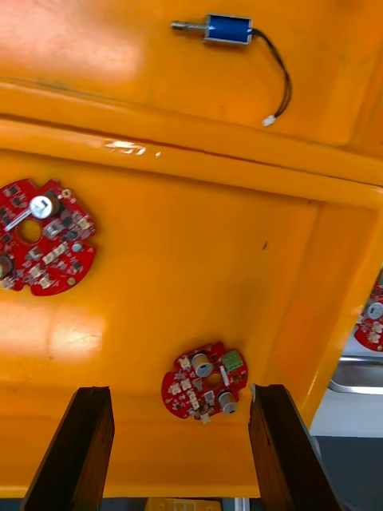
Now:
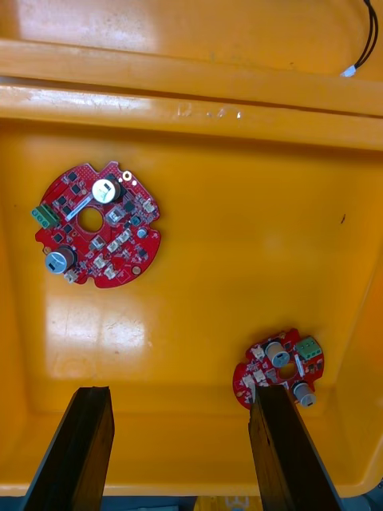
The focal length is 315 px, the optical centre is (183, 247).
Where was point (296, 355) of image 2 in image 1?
[221, 366]
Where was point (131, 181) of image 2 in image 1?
[70, 199]
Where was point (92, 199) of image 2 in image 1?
[30, 213]
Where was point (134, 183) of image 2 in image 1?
[72, 200]
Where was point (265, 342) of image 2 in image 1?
[192, 354]
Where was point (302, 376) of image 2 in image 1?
[227, 386]
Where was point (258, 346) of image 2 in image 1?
[185, 357]
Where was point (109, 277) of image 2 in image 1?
[44, 286]
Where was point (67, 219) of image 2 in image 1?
[6, 229]
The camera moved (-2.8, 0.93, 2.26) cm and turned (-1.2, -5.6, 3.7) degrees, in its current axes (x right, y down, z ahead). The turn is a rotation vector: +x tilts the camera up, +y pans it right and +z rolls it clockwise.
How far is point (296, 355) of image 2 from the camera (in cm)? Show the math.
In image 1: (221, 366)
Lens distortion: small
With the camera's turn undone = (221, 366) rotated by (1.2, 5.6, -3.7) degrees = (260, 357)
Parallax in x = 260 - 296 = -36 px
Pixels from centre = 260 - 183 = 77 px
Depth = (focal length × move right - pixels from centre × move ahead) / parallax = (315 × (-2.8) - 77 × 2.26) / (-36) = (-882 - 174.02) / (-36) = -1056.02 / (-36) = 29.3 cm
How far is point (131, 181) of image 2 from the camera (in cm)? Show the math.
In image 1: (70, 199)
Lens distortion: small
With the camera's turn undone = (70, 199) rotated by (1.2, 5.6, -3.7) degrees = (100, 200)
Parallax in x = 100 - 131 = -31 px
Pixels from centre = 100 - 183 = -83 px
Depth = (focal length × move right - pixels from centre × move ahead) / parallax = (315 × (-2.8) - (-83) × 2.26) / (-31) = (-882 - (-187.58)) / (-31) = -694.42 / (-31) = 22.4 cm
